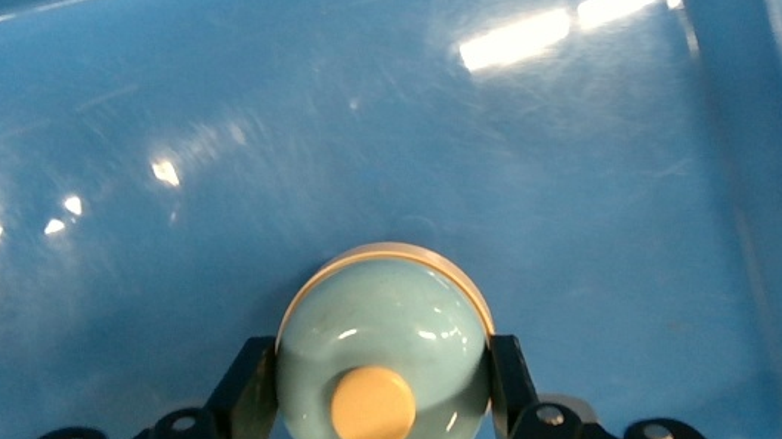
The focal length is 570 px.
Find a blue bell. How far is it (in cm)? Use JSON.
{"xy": [382, 383], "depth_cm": 13.0}
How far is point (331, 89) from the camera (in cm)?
19.5
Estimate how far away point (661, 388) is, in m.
0.202
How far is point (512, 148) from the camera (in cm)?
19.9
